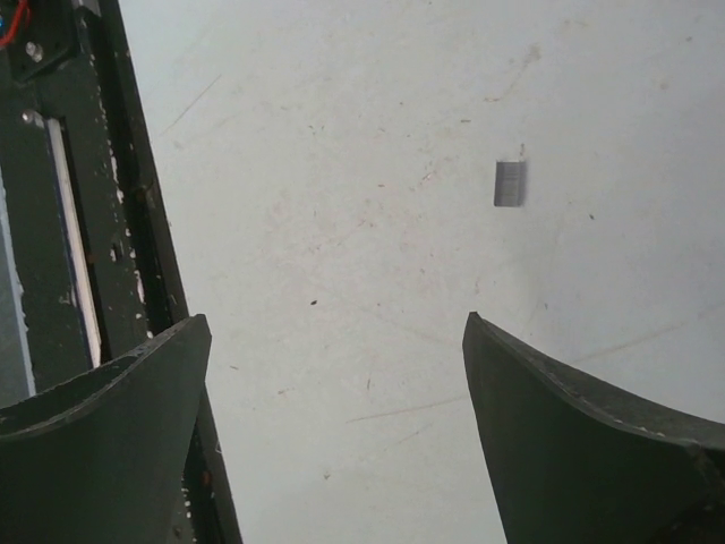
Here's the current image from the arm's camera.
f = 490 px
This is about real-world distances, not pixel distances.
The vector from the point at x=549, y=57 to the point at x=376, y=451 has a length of 0.251 m.
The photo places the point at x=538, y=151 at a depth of 0.280 m.
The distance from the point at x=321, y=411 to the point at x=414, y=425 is 0.059 m.
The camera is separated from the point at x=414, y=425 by 0.289 m.
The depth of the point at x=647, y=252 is 0.260 m.
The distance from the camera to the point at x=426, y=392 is 0.288 m.
